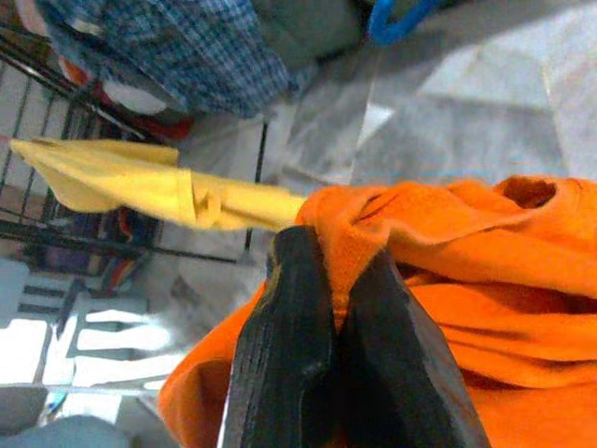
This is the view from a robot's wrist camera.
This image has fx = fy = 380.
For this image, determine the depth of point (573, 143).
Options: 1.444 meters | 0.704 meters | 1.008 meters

0.704 meters

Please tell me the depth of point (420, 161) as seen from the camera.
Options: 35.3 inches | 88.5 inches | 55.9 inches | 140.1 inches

35.3 inches

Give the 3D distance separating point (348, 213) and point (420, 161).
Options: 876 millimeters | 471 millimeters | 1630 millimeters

876 millimeters

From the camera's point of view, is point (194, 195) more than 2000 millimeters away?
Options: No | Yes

No

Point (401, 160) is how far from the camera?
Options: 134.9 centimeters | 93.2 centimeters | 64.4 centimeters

93.2 centimeters

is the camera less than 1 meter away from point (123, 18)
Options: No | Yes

Yes

